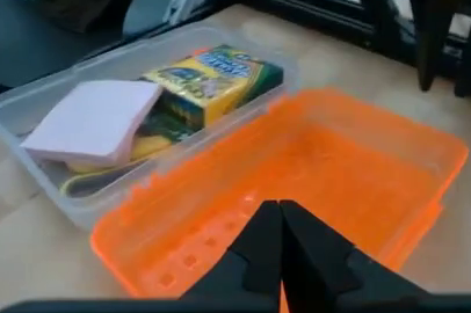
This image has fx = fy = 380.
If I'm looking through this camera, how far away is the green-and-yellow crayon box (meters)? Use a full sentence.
The estimated depth of the green-and-yellow crayon box from the camera is 0.309 metres.

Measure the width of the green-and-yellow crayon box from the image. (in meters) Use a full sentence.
In reality, the green-and-yellow crayon box is 0.094 metres wide.

